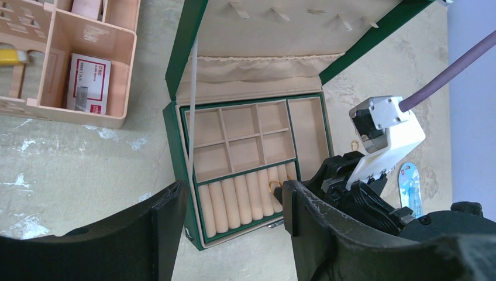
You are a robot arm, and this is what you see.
how far left-right is the tan desk organizer at pixel (42, 28) relative to the hand
Use a full sentence.
Seen from the wrist camera, the tan desk organizer at pixel (42, 28) is offset from the fingertips by 0.190 m left.
The box at pixel (276, 49), left or right of the fingertips, and how much? Use a full sentence.
Centering the tool tip on the box at pixel (276, 49) calls for a sideways translation of 0.034 m right.
Compute the distance along the gripper's forward axis from the finger tips to the tan desk organizer at pixel (42, 28). Use a full sentence.
The axial distance from the jaws to the tan desk organizer at pixel (42, 28) is 0.157 m.
